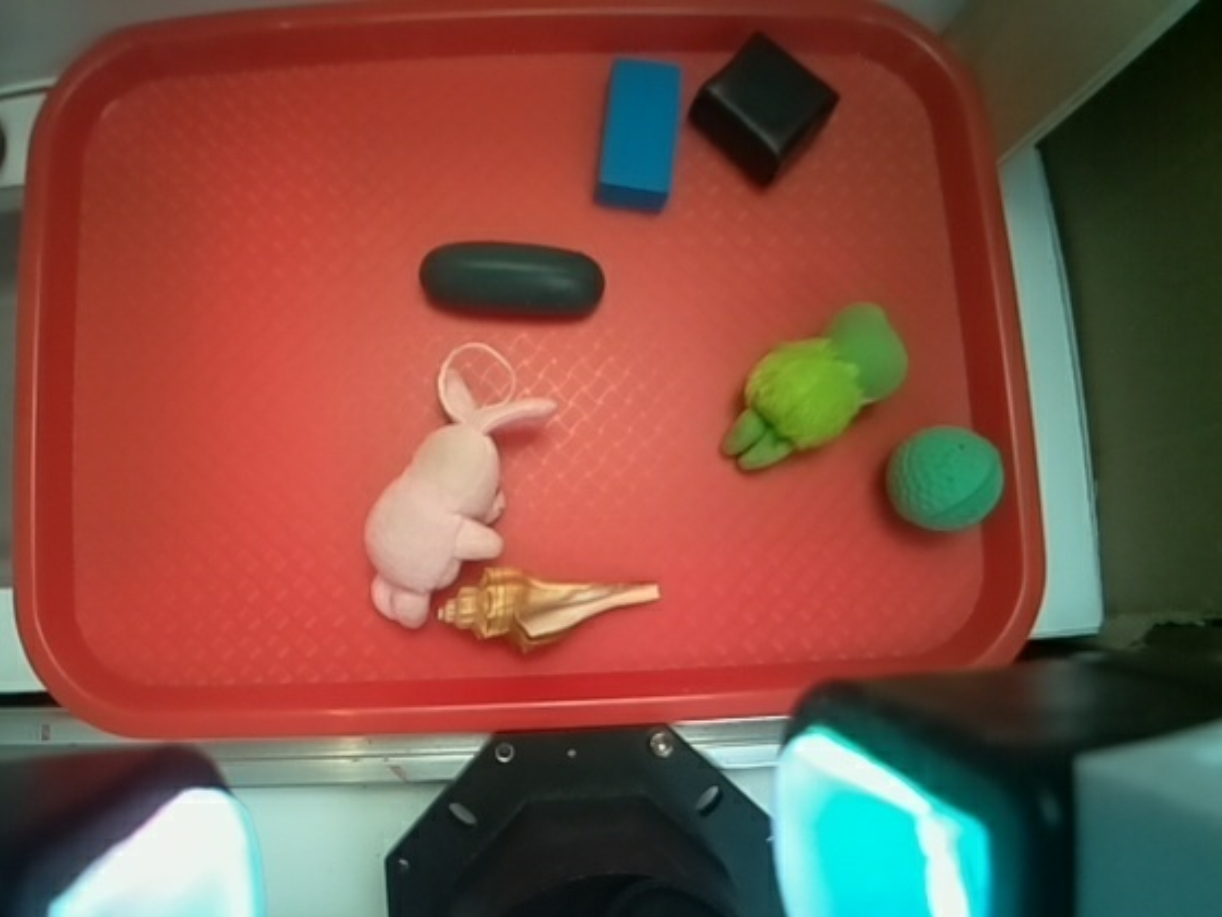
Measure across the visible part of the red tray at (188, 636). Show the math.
True span ~ 40.6 cm
Opposite edges: (18, 378), (1019, 347)
Apparent span = sqrt((1019 - 18)**2 + (378 - 347)**2) = 1001 px
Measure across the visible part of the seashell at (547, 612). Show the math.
True span ~ 2.5 cm
Opposite edges: (544, 645), (550, 582)
Apparent span = sqrt((550 - 544)**2 + (645 - 582)**2) = 63 px
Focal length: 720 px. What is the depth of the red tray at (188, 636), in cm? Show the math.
Depth = focal length * true span / apparent span = 720 * 40.6 / 1001 = 29.2 cm
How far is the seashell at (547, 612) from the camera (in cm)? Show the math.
Depth = focal length * true span / apparent span = 720 * 2.5 / 63 = 28.6 cm
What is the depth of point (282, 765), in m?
0.283
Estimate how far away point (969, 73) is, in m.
0.288
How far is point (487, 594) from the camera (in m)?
0.259
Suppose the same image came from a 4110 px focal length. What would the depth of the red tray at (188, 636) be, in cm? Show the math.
Depth = focal length * true span / apparent span = 4110 * 40.6 / 1001 = 166.7 cm
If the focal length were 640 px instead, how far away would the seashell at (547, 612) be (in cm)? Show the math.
Depth = focal length * true span / apparent span = 640 * 2.5 / 63 = 25.4 cm
